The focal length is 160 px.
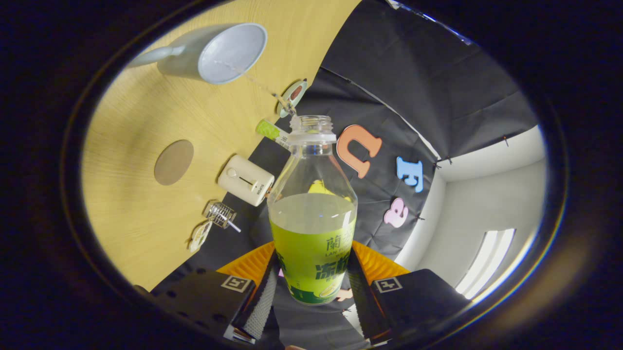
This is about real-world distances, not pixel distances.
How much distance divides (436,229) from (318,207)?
214.1 centimetres

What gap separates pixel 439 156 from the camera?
3.794 feet

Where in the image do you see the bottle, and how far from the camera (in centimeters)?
[312,214], 8.9 centimeters

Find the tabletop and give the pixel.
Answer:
[136, 214]

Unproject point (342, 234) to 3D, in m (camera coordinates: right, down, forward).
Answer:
(0.017, 0.041, 0.093)

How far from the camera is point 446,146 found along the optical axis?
983 mm

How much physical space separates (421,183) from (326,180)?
134.5 centimetres

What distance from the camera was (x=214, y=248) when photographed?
23.56 inches

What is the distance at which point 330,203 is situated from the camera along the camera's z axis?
91 mm

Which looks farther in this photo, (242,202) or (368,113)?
(368,113)

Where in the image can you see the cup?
[219,52]

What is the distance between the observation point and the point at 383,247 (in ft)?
3.24

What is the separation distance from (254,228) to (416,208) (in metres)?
1.21

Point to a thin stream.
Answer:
(253, 80)

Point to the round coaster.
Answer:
(174, 162)

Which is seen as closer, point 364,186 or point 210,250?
point 210,250

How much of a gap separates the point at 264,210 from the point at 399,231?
101.5cm

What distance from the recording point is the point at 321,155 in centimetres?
9.9

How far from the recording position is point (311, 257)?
0.09 m

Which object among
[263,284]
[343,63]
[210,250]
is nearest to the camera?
[263,284]

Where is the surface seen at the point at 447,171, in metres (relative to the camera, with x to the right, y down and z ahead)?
(1.481, -0.088, 1.287)

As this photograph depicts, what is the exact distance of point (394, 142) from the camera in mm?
984
